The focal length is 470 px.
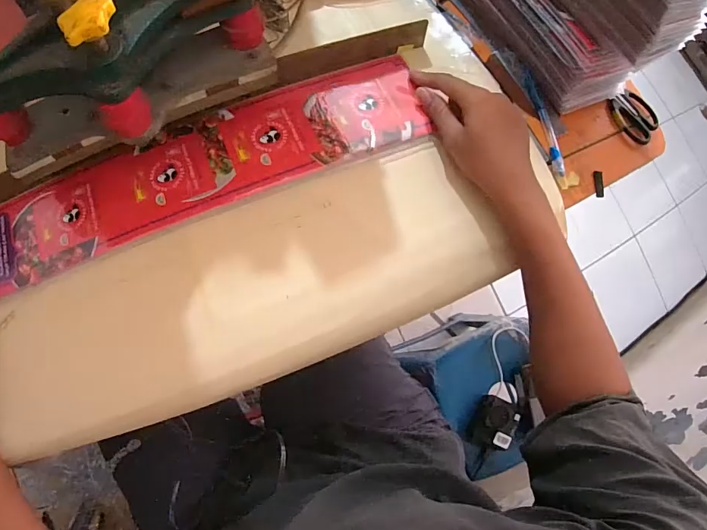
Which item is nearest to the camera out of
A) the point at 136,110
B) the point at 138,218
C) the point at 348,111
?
the point at 136,110

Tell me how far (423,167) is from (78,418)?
1.340 feet

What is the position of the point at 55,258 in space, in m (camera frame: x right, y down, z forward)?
(-0.284, -0.005, 0.382)

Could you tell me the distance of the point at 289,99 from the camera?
0.453 meters

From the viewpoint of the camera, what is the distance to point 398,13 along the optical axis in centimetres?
49.9

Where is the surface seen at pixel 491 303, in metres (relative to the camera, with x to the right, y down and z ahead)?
(0.384, 0.106, 1.257)

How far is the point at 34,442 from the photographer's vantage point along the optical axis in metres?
0.347

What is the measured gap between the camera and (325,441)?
0.498 meters

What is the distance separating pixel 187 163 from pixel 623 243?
1.511 meters

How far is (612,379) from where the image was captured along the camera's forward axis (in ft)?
1.286

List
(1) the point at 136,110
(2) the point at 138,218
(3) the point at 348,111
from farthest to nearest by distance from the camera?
(3) the point at 348,111 > (2) the point at 138,218 > (1) the point at 136,110

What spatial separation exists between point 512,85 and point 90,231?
482 mm

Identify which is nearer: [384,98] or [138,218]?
[138,218]

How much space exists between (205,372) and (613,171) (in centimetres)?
50.1

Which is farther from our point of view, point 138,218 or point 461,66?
point 461,66

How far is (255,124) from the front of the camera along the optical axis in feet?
1.446

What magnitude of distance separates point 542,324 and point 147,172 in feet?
1.339

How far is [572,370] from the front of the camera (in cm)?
40.0

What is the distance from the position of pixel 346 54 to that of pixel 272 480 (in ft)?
1.561

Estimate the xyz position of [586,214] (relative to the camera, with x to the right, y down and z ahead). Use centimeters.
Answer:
(79.7, -16.3, 144.0)

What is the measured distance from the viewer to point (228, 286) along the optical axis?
40.1cm

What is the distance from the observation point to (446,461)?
0.534m
